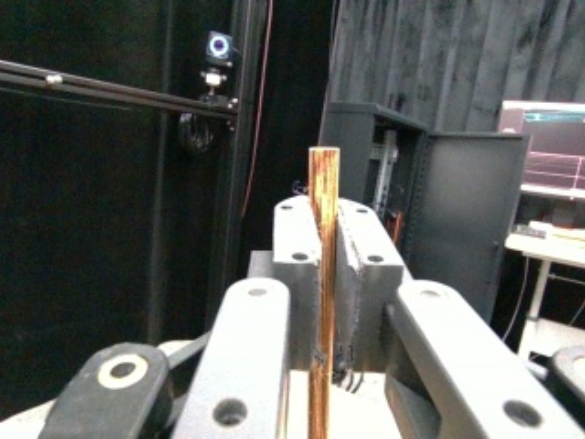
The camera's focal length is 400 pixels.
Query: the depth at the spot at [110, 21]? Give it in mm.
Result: It's roughly 1071 mm from the lens.
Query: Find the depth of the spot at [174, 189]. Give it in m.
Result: I'd say 1.356 m.
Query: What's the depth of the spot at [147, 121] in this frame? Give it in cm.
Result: Its depth is about 121.4 cm.
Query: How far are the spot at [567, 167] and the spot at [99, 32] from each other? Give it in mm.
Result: Roughly 1656 mm in a straight line.
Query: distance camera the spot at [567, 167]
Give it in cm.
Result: Close to 151.0 cm.
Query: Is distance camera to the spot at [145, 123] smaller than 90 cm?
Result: No.
